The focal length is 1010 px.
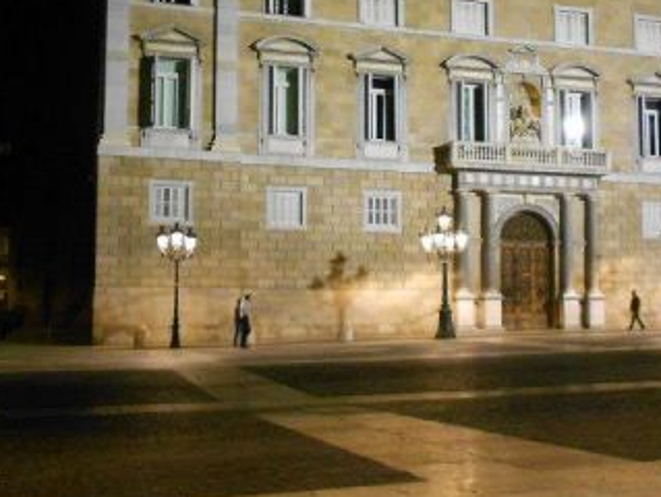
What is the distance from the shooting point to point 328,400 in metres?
15.8

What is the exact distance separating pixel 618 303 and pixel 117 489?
114 ft

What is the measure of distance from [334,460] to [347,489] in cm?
160

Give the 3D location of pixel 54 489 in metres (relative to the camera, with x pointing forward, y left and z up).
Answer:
(8.87, 2.29, -2.02)

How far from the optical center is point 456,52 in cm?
3952

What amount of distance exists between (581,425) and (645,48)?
33.4 meters

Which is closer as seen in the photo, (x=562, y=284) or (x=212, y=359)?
(x=212, y=359)

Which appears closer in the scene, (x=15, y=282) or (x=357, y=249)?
(x=357, y=249)

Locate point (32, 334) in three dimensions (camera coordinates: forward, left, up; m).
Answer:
(48.56, 13.59, -3.93)

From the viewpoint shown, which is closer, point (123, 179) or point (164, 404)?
point (164, 404)

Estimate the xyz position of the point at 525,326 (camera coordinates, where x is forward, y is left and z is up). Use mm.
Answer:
(40060, -7837, -3138)

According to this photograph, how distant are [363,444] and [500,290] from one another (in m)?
29.3

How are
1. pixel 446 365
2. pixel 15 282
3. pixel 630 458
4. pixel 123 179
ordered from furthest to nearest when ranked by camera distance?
pixel 15 282, pixel 123 179, pixel 446 365, pixel 630 458

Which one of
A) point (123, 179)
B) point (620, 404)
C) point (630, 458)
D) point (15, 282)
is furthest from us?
point (15, 282)

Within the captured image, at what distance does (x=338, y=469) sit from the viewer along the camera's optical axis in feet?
31.2

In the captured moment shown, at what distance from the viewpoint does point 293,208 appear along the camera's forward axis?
37.7 metres

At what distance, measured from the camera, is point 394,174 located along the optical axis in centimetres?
3865

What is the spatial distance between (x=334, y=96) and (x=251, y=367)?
17.0m

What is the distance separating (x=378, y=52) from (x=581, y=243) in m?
11.3

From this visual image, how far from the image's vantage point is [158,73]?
36760 mm

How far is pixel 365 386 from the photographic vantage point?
60.0ft

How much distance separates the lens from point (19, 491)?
883 cm

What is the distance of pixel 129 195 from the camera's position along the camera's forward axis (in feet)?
118
